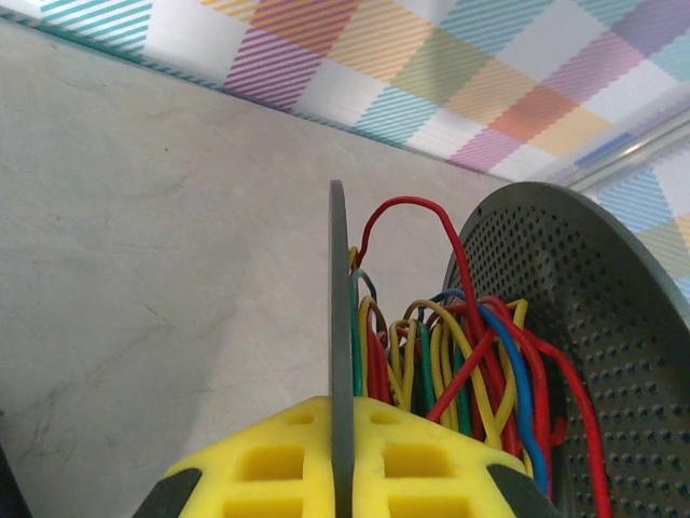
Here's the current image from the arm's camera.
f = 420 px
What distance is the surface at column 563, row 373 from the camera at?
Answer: Approx. 127mm
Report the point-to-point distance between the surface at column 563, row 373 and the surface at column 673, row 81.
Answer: Approx. 622mm
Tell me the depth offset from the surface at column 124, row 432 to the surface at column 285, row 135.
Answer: Approx. 191mm
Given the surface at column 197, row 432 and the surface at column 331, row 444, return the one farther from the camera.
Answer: The surface at column 197, row 432
